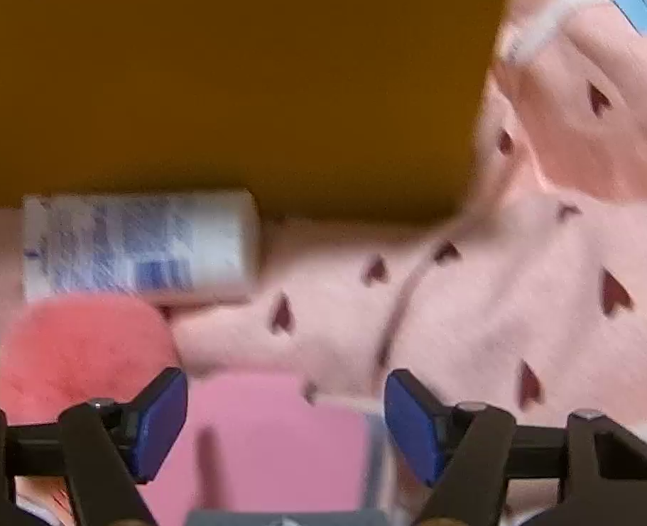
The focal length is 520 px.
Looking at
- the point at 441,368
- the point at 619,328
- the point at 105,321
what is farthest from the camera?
the point at 105,321

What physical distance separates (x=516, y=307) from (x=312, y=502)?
0.09 metres

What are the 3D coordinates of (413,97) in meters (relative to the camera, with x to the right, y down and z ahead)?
(0.029, -0.053, 0.163)

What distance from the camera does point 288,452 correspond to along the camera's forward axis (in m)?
0.16

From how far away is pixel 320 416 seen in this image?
6.60 inches

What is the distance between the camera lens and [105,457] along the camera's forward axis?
0.07 m

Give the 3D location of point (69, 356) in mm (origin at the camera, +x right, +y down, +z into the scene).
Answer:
(-92, 35, 176)

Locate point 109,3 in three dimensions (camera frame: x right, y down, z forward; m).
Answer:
(-0.063, -0.078, 0.135)

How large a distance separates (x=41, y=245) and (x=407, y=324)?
164 mm

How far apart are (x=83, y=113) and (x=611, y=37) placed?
0.22m

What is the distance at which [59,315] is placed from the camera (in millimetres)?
184

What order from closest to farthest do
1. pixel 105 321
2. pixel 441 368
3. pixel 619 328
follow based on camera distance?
pixel 619 328, pixel 441 368, pixel 105 321

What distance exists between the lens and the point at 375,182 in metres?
0.20

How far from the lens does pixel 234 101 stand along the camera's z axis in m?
0.17

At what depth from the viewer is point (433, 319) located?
17.0cm

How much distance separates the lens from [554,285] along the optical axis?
153 mm

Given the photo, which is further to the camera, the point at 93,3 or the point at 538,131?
the point at 538,131

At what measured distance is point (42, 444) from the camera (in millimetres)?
83

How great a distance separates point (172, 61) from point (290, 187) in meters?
0.07

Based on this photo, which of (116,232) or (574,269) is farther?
(116,232)

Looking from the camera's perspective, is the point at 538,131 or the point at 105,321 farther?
the point at 538,131

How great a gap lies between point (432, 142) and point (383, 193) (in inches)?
1.25

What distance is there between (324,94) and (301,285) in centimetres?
6.9
